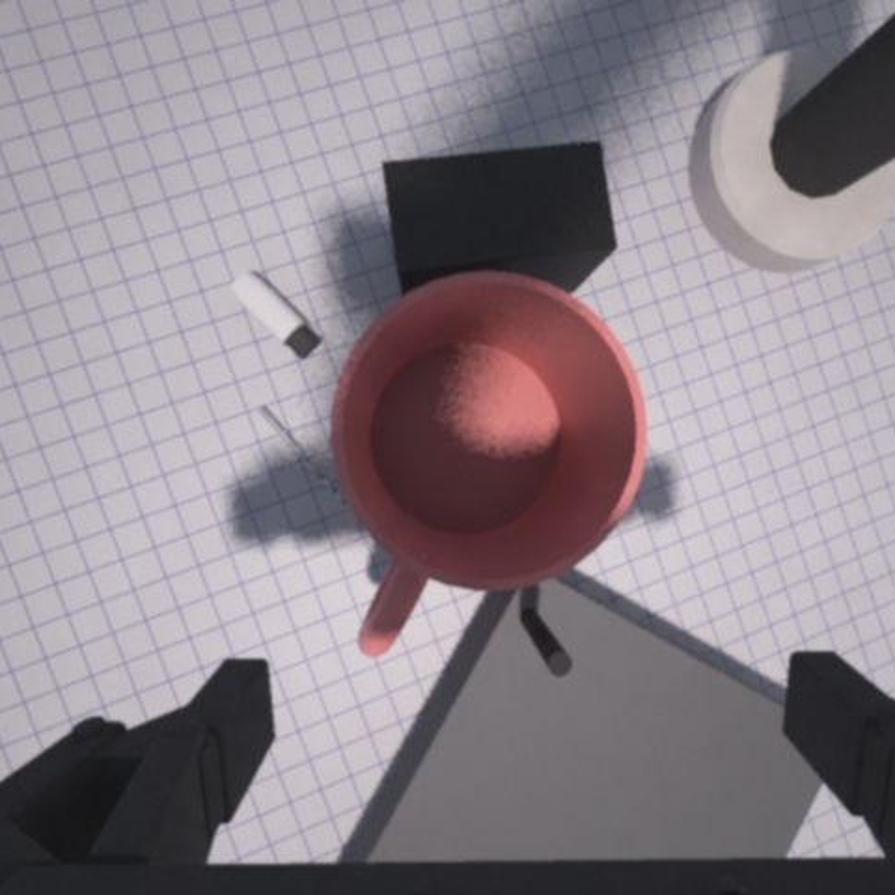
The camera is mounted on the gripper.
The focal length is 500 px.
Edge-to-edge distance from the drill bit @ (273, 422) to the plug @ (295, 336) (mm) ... 24 mm
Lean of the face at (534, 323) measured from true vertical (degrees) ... 0°
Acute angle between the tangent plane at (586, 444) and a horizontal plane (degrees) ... 90°
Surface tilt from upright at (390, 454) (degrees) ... 90°
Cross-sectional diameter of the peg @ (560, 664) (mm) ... 7 mm
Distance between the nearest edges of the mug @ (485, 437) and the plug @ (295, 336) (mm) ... 28 mm
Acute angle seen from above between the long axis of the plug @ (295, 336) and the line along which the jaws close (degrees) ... 46°
